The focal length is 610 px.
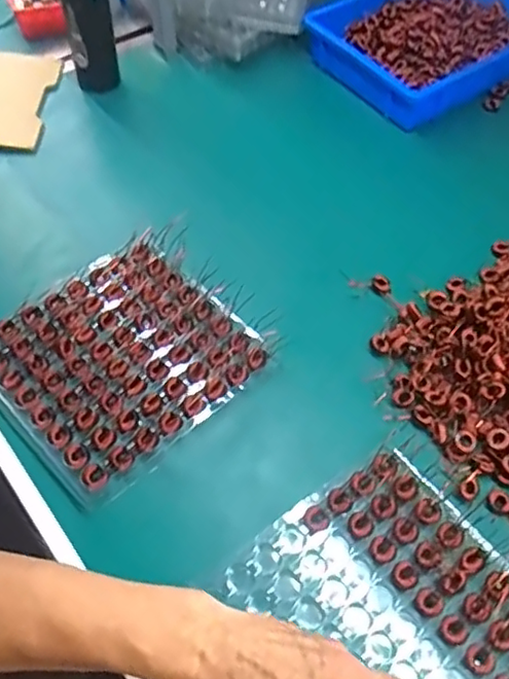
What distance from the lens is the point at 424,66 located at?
112.4 centimetres

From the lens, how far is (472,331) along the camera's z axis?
2.468 ft

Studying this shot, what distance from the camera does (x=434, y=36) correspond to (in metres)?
1.159

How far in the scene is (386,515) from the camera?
63.8 cm

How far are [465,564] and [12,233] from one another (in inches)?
28.33

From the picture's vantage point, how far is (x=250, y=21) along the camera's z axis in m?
1.163

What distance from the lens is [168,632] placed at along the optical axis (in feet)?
1.049

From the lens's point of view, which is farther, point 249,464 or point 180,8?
point 180,8

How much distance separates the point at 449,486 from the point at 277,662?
0.385 meters

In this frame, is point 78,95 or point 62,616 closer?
point 62,616

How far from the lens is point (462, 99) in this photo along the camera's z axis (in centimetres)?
109.2

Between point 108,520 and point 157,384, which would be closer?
point 108,520

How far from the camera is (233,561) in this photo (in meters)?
0.611

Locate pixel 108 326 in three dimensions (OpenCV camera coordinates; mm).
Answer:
(-183, -14, 782)

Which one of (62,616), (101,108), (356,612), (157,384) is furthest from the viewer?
(101,108)

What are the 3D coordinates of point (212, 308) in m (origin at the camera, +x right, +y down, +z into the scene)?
(-0.053, -0.039, 0.791)

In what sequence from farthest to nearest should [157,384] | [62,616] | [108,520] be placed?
[157,384] > [108,520] > [62,616]

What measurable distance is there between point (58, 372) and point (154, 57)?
0.719 m

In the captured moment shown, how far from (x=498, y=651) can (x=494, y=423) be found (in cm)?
25.1

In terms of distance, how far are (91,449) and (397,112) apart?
75.3 centimetres

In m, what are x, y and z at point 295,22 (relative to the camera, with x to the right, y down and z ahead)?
(0.077, -0.581, 1.175)

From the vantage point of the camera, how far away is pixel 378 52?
3.763 ft

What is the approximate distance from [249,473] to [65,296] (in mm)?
343
